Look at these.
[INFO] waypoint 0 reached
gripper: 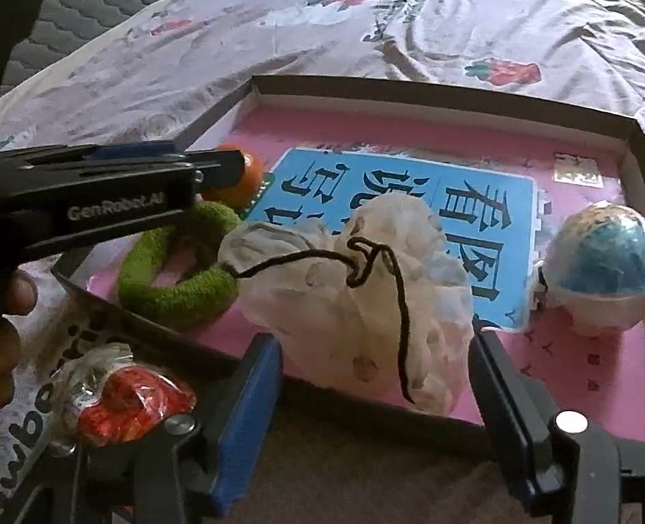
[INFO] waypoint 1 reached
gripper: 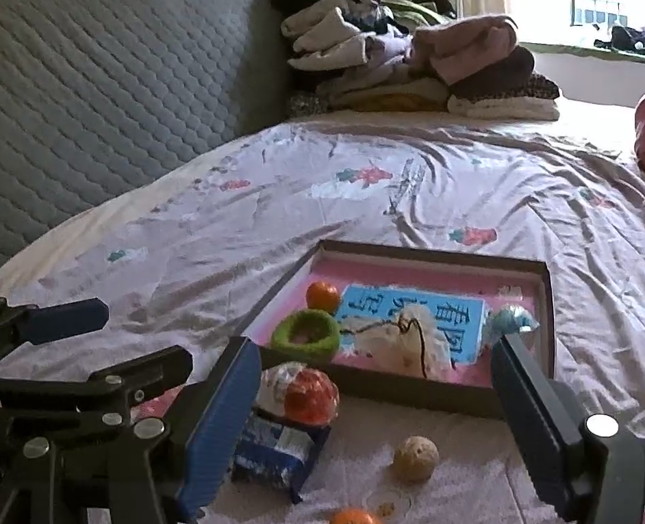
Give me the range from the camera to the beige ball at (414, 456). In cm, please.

27.4

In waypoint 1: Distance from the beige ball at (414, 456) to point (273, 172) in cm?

71.5

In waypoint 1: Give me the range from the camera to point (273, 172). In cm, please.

88.5

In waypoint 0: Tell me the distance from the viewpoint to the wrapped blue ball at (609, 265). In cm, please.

11.8

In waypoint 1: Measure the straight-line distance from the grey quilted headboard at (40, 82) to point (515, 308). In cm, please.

94.1

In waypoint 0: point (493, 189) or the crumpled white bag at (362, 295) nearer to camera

crumpled white bag at (362, 295)

